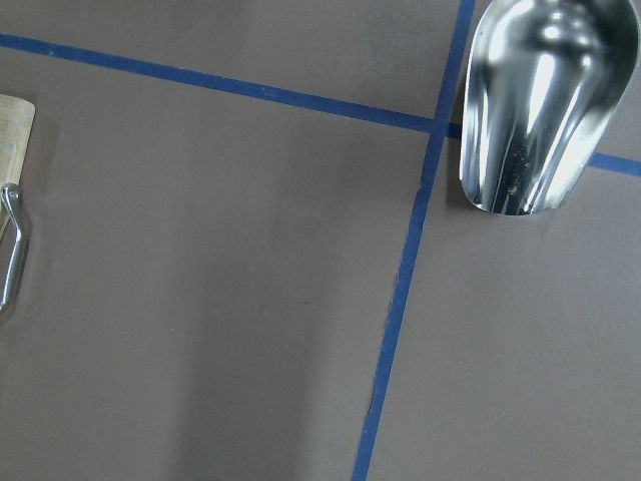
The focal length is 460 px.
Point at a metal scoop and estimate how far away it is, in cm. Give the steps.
Location: (546, 100)
Endpoints: (464, 99), (615, 111)
Apparent size = √((615 − 464)² + (111 − 99)²) = 151 px
Physical size ≈ 9.1 cm
Distance = focal length × physical size / apparent size = 460 × 9.1 / 151 = 27.7 cm
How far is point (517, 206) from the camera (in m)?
0.300
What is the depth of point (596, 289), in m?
0.309
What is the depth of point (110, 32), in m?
0.337
